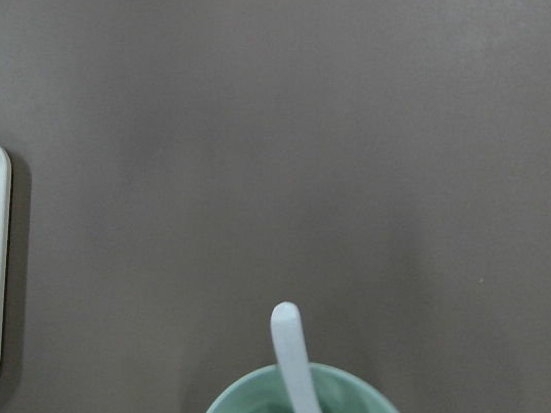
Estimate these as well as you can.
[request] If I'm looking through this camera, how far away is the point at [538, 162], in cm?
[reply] Approx. 31.2cm.
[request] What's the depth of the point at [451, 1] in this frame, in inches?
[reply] Approx. 13.7in.
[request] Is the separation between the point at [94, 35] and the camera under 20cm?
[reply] No.
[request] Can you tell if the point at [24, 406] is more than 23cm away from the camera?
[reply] Yes.
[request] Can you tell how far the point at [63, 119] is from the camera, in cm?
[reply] Approx. 40.3cm.
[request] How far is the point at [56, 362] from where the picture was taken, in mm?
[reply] Approx. 355mm.
